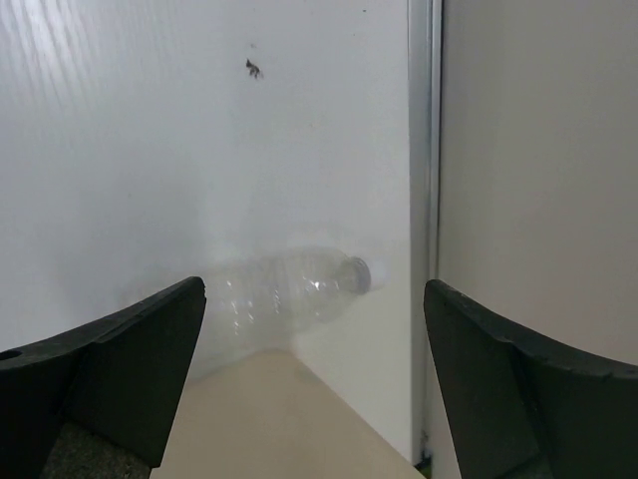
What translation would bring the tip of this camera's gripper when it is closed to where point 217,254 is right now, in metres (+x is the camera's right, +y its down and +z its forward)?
(-0.079, -0.005, 0.154)

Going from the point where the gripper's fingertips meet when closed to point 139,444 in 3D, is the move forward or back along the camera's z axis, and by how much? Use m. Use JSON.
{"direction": "back", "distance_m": 0.049}

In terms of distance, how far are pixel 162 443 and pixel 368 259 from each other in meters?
0.282

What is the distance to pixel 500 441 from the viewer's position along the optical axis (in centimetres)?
8.2

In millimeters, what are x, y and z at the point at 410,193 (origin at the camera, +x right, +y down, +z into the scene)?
(82, -43, 389)

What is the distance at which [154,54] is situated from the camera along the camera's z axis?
0.249 m

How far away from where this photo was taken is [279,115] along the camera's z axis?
0.985 ft

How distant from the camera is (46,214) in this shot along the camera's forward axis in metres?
0.241

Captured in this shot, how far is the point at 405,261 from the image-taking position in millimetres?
405

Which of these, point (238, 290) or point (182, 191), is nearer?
point (182, 191)

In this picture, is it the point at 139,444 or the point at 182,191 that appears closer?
the point at 139,444

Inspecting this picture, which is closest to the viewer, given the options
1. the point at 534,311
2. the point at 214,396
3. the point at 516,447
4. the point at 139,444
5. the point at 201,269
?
the point at 516,447

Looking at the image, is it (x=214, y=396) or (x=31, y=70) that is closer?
(x=31, y=70)

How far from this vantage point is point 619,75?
25.7cm

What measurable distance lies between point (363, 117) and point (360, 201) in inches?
2.89

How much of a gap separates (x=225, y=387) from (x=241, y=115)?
0.653 ft

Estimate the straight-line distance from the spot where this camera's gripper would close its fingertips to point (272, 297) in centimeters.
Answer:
19.5

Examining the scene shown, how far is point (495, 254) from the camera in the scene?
377 millimetres

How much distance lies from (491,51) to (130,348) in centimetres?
35.9

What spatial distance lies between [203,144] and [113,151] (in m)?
0.058

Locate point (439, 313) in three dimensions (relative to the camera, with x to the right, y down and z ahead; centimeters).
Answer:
(3.6, 2.5, 12.7)

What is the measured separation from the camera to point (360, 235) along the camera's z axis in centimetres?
36.7

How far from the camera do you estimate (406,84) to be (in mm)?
351

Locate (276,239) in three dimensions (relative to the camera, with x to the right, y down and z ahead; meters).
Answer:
(-0.042, 0.002, 0.324)

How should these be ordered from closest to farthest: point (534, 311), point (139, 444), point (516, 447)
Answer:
point (516, 447) → point (139, 444) → point (534, 311)

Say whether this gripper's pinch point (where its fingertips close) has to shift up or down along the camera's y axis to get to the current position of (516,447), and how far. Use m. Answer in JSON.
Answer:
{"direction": "down", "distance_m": 0.022}
